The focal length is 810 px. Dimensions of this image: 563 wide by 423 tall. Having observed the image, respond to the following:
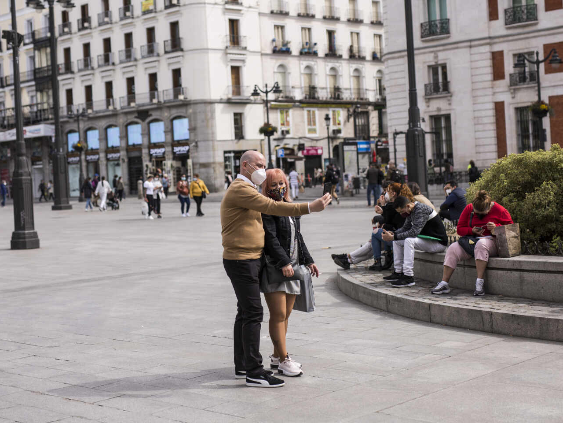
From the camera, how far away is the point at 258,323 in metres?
5.81

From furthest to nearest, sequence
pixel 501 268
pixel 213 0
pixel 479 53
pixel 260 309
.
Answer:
pixel 213 0 → pixel 479 53 → pixel 501 268 → pixel 260 309

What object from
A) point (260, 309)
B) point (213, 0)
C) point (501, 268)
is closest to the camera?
point (260, 309)

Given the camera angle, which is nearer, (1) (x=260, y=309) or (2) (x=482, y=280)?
(1) (x=260, y=309)

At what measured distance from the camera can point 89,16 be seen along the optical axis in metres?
59.8

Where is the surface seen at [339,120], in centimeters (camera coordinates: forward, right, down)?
(6193, 448, -701)

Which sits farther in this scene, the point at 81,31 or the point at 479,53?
the point at 81,31

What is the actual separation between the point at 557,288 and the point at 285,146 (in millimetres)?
50737

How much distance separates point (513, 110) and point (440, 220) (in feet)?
93.1

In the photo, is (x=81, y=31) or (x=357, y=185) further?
(x=81, y=31)

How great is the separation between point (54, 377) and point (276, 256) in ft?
6.36

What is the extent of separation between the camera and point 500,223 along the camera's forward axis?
8.31 metres

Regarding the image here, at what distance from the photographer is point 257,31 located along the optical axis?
2228 inches

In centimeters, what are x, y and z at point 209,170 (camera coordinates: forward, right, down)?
(5354, -478, -270)

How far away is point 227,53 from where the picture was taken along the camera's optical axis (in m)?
54.5

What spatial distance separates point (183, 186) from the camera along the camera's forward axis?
2755 centimetres

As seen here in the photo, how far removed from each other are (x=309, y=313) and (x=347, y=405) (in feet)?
11.8

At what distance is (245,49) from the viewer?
5546cm

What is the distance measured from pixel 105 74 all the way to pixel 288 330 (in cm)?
5421

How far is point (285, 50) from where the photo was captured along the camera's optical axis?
190 feet

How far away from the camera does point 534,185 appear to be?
29.4ft

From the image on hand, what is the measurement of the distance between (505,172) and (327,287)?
2711mm

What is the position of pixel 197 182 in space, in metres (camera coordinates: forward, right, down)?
(27.89, -2.90, -1.01)
